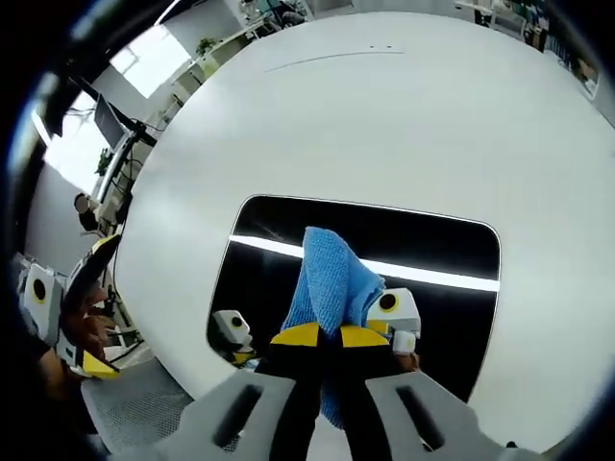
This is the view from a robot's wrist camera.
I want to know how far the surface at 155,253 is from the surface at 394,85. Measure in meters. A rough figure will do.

0.43 meters

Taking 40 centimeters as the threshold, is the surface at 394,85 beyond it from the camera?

No

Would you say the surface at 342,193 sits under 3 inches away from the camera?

No

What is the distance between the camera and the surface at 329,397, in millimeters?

82 millimeters

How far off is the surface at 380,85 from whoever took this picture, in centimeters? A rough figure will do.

21 centimeters

